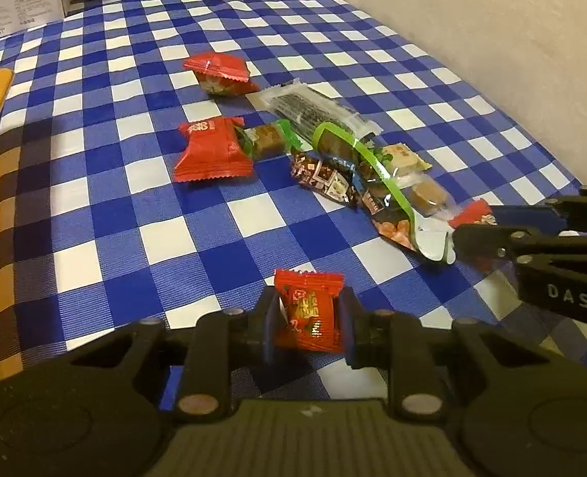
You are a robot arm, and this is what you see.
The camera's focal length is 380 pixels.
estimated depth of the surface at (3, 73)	19.2 cm
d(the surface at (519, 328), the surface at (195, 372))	19.9 cm
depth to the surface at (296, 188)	24.2 cm
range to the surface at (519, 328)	19.6 cm
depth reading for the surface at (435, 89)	35.6 cm
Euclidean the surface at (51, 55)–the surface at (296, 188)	31.9 cm
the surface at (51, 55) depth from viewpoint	31.6 cm
